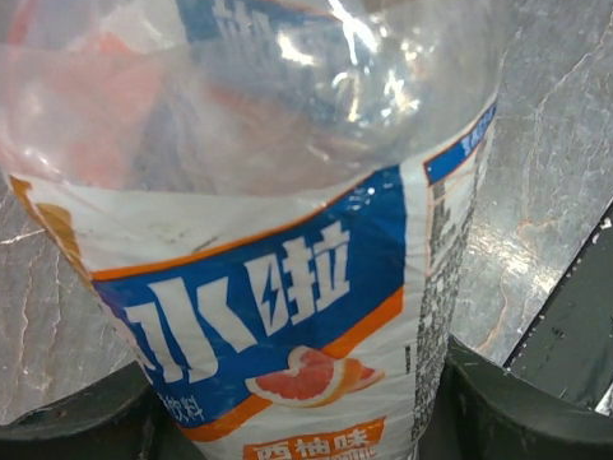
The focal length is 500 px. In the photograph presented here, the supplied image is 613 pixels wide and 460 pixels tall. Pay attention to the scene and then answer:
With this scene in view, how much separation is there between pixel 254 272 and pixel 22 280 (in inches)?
13.20

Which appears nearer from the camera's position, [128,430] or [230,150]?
[230,150]

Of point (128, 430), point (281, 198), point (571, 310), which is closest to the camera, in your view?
point (281, 198)

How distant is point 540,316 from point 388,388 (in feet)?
0.92

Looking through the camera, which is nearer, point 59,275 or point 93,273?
point 93,273

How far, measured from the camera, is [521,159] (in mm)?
325

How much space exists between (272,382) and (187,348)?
13mm

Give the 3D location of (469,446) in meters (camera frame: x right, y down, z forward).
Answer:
(0.028, 0.037, 0.083)

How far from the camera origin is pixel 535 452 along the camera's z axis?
58 millimetres

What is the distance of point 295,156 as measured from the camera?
5.1cm

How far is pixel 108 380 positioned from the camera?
0.09 metres

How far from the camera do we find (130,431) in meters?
0.07

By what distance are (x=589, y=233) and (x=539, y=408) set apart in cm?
28.5

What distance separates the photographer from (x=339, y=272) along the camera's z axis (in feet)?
0.18

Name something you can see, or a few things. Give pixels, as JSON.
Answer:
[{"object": "clear bottle", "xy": [275, 207]}]

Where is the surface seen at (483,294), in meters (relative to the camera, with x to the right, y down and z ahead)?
(0.115, 0.042, 0.319)

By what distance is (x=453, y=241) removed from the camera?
0.198ft

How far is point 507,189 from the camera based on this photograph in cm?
32.4
